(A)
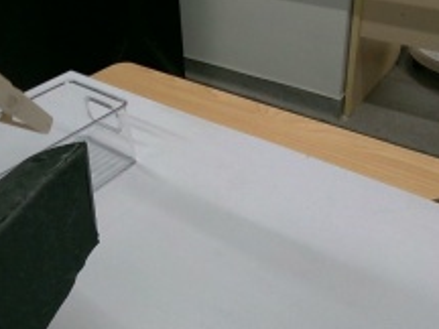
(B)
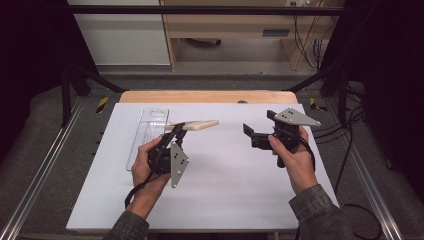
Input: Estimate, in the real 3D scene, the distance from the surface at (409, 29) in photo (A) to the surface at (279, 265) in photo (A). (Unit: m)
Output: 1.244 m.
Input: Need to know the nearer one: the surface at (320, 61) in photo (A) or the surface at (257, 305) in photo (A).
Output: The surface at (257, 305) in photo (A).
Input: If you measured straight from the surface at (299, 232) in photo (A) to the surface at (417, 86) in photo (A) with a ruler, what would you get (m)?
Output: 1.662 m.
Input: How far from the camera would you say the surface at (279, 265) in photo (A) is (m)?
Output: 0.360 m.
